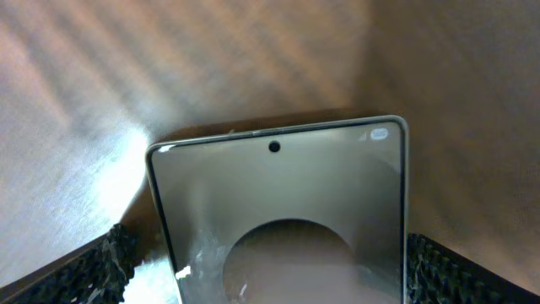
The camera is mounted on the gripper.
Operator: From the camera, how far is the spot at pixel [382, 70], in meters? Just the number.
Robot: 0.084
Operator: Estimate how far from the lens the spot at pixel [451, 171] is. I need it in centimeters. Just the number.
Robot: 9.1
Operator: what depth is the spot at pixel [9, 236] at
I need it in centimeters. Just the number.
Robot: 9.7
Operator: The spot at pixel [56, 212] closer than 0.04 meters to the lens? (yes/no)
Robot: no
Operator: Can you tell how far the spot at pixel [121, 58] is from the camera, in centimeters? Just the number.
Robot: 8.3
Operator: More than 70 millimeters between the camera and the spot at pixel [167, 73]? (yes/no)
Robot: yes
